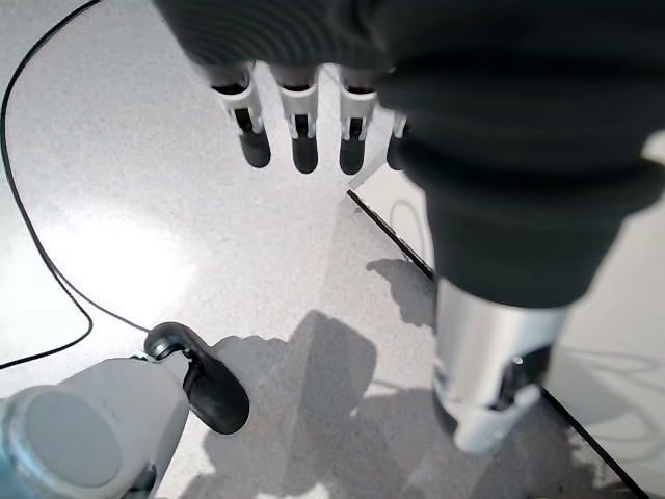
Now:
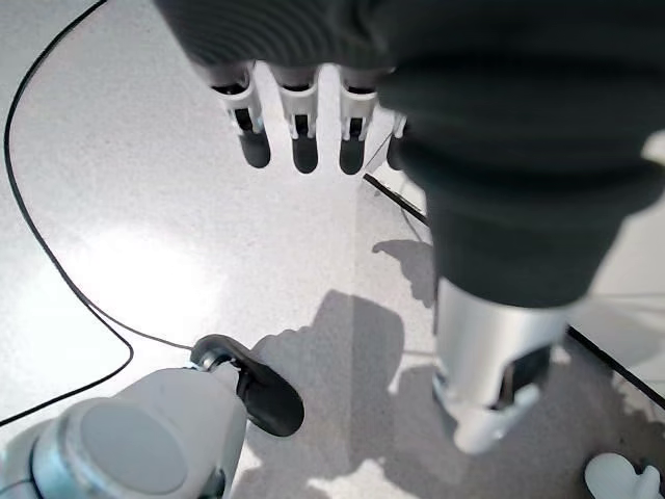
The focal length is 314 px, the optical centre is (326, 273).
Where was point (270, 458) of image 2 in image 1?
[207, 453]
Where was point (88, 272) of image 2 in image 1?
[60, 243]
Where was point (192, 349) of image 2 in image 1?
[149, 333]
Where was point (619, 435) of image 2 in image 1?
[560, 483]
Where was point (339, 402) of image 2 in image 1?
[286, 408]
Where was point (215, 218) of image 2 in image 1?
[195, 209]
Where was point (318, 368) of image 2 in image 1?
[271, 371]
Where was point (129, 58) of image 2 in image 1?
[138, 44]
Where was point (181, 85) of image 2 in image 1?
[184, 77]
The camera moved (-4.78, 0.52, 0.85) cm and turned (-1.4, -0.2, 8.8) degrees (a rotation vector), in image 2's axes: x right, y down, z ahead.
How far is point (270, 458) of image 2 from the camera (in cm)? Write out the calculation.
In image 1: (207, 453)
Lens distortion: small
Corrected for the turn = (207, 453) rotated by (1.4, 0.2, -8.8) degrees = (238, 458)
Shift in x = 238 - 270 = -32 px
Pixels from centre = 238 - 326 = -88 px
Depth = (focal length * move right - pixels from centre * move ahead) / shift = (314 * (-4.78) - (-88) * 0.85) / (-32) = (-1500.92 - (-74.8)) / (-32) = -1426.12 / (-32) = 44.6 cm
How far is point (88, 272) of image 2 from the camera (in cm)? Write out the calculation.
In image 1: (60, 243)
Lens distortion: small
Corrected for the turn = (60, 243) rotated by (1.4, 0.2, -8.8) degrees = (60, 276)
Shift in x = 60 - 88 = -28 px
Pixels from centre = 60 - 326 = -266 px
Depth = (focal length * move right - pixels from centre * move ahead) / shift = (314 * (-4.78) - (-266) * 0.85) / (-28) = (-1500.92 - (-226.1)) / (-28) = -1274.82 / (-28) = 45.5 cm
